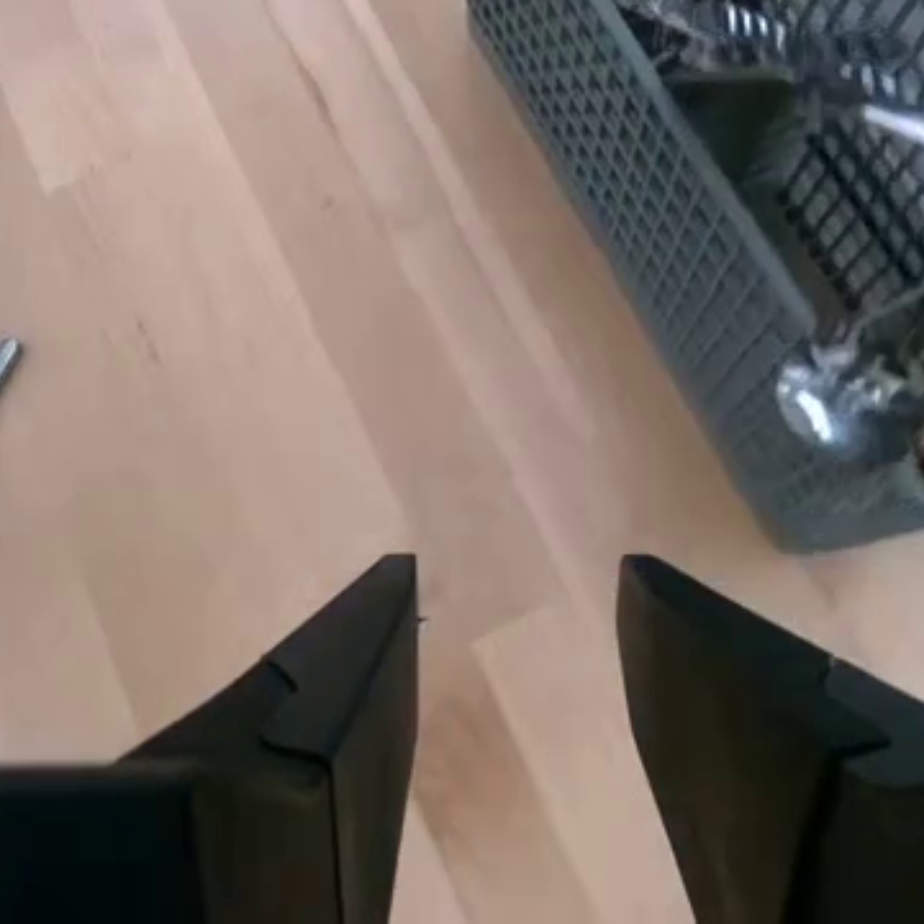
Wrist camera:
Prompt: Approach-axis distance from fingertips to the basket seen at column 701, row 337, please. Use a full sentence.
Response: Moving straight along its axis, the tool tip reaches the level of the basket seen at column 701, row 337 after 218 millimetres.

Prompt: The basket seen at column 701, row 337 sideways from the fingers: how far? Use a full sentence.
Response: Seen from the wrist camera, the basket seen at column 701, row 337 is offset from the fingertips by 88 millimetres right.

